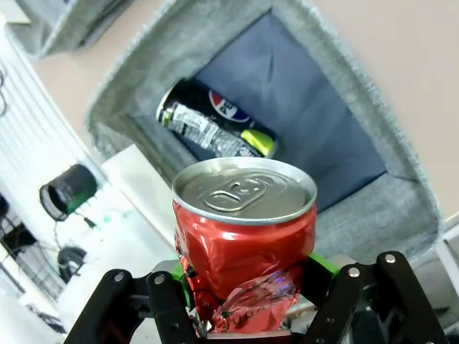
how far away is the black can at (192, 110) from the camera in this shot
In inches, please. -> 10.1 in
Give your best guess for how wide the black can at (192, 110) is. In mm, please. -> 49 mm
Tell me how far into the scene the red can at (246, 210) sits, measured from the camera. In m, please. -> 0.112 m
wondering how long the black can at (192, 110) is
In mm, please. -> 112 mm
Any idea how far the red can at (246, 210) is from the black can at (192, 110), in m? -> 0.165 m
